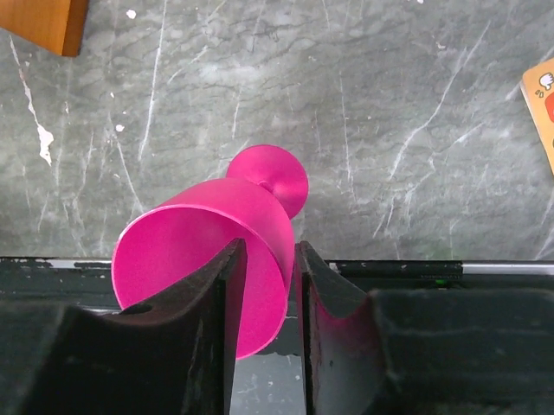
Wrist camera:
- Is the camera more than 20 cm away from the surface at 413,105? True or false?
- true
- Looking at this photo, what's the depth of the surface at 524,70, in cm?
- 24.7 cm
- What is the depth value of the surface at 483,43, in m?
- 0.245 m
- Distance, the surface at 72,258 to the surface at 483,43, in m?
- 0.432 m
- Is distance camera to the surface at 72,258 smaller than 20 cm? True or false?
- false
